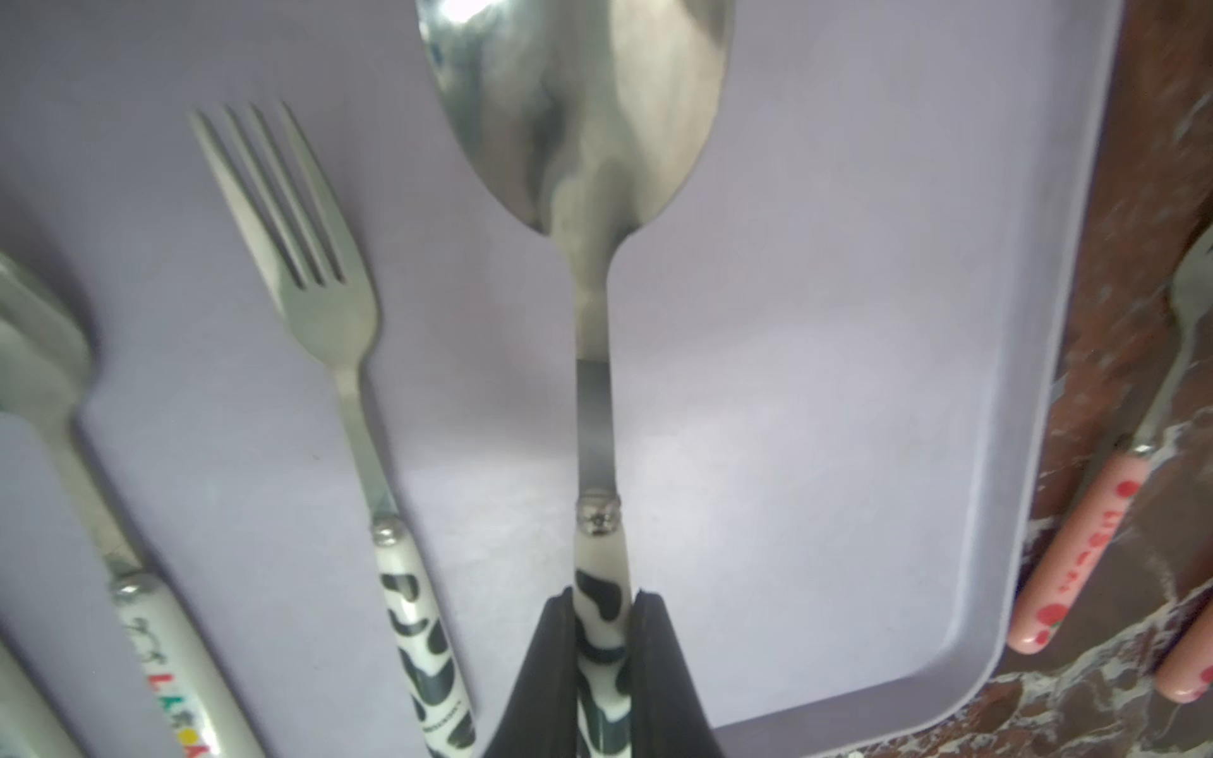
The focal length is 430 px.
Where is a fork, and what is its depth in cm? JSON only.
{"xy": [318, 280], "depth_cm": 10.3}
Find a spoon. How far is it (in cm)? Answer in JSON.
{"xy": [174, 659], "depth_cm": 11.8}
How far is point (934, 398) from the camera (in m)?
0.135
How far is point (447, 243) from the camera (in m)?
0.105
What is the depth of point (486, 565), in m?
0.130
